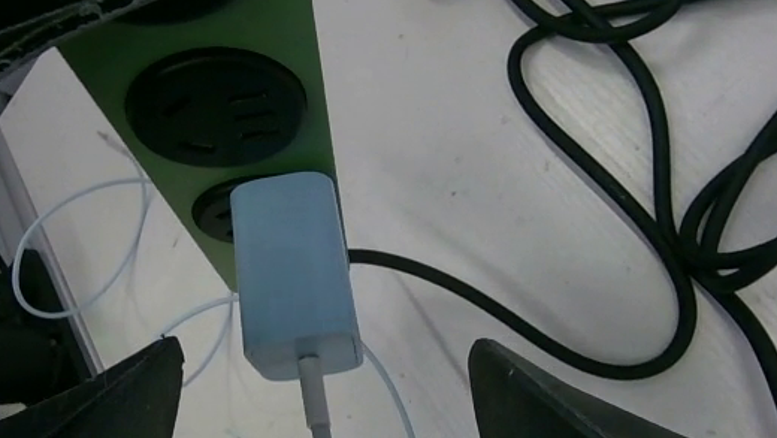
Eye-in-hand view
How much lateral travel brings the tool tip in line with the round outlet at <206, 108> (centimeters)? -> 2.3 centimeters to the left.
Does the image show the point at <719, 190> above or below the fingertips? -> Above.
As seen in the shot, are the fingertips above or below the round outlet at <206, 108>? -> Below.
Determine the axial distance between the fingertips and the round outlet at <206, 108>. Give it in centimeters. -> 2.1 centimeters.
